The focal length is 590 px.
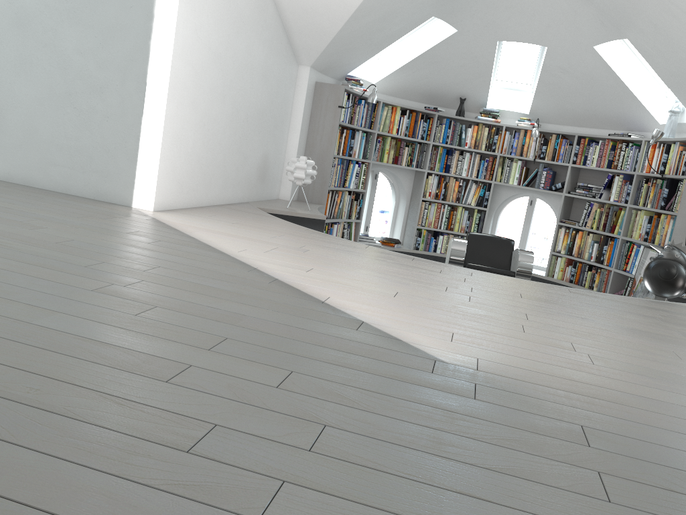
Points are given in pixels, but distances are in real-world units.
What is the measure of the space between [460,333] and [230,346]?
3.21 feet

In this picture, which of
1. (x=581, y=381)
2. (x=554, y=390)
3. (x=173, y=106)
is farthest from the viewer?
(x=173, y=106)

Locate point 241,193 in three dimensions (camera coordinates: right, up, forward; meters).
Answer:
(-0.96, 0.44, 5.61)

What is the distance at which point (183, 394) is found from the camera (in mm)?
1385

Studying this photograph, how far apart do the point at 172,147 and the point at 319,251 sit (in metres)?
1.42

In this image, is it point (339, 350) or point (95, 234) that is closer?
point (339, 350)

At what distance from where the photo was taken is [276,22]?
221 inches

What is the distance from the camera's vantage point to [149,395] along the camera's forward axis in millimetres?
1349

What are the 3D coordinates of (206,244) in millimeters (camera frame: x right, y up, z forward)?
(-754, -26, 3266)

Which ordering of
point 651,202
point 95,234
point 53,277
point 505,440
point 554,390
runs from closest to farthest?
point 505,440
point 554,390
point 53,277
point 95,234
point 651,202

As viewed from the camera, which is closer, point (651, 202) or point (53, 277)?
point (53, 277)

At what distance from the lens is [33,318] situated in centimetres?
171

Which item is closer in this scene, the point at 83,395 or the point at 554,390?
the point at 83,395

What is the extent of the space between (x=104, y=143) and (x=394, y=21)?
332 centimetres

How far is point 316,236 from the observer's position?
4.27m

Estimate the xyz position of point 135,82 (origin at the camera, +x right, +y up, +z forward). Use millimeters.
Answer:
(-1423, 1080, 4075)

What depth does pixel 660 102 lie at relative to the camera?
6.85m

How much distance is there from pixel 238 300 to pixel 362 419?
3.22 feet

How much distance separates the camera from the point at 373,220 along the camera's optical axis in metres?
28.4

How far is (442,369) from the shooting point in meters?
1.87

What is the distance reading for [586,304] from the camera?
3.41 metres

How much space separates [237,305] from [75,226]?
1428mm

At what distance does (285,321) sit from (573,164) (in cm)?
644
